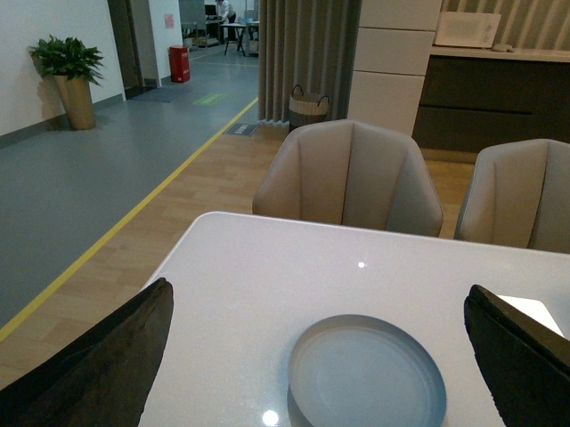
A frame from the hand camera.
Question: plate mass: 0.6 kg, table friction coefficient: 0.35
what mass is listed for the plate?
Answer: 0.6 kg

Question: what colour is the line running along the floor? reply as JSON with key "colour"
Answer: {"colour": "yellow"}

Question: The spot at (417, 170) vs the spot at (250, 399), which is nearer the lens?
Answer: the spot at (250, 399)

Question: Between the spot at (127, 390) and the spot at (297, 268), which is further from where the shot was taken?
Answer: the spot at (297, 268)

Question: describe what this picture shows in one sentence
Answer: A wrist camera view of a white table with a round grey plate on it, padded beige chairs behind, and an office-like space with a potted plant in the background.

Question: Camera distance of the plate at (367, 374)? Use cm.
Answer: 47.7 centimeters

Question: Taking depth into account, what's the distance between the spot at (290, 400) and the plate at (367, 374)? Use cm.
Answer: 11.0 centimeters

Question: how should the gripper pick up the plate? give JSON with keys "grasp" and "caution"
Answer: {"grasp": "pinch the rim from one side with one finger inside and one outside", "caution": "close gently and keep it level while lifting so it doesn't slip or tip"}

